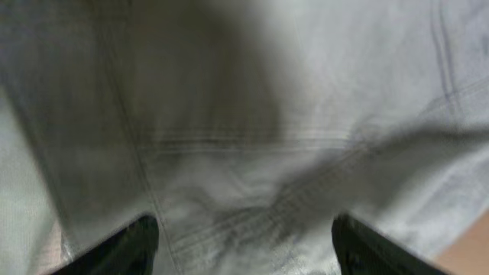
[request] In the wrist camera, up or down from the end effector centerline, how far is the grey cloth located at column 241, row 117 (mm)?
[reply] 12 millimetres up
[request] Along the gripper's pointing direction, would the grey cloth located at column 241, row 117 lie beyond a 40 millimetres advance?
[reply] Yes
